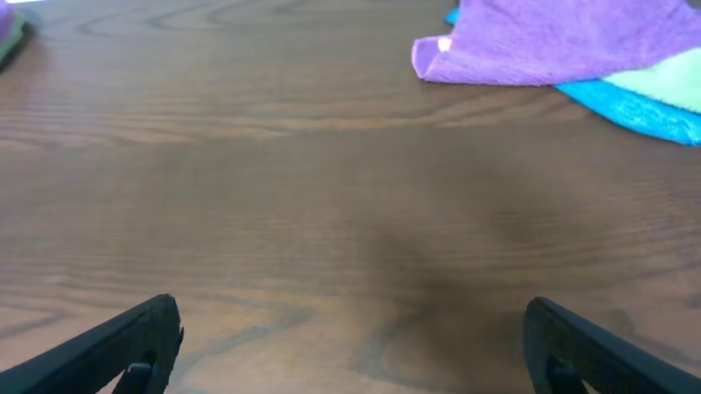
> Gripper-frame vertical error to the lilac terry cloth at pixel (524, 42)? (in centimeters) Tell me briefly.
Move 6.4 centimeters up.
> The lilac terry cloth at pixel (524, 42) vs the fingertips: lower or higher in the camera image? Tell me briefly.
In the camera image, the lilac terry cloth at pixel (524, 42) appears higher than the fingertips.
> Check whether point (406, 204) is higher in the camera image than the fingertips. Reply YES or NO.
YES.
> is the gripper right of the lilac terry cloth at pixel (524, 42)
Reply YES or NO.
NO.
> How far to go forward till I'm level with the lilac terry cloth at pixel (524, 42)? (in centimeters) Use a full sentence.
Along the gripper's pointing direction, the lilac terry cloth at pixel (524, 42) lies ahead of the fingertips by 32.1 centimeters.
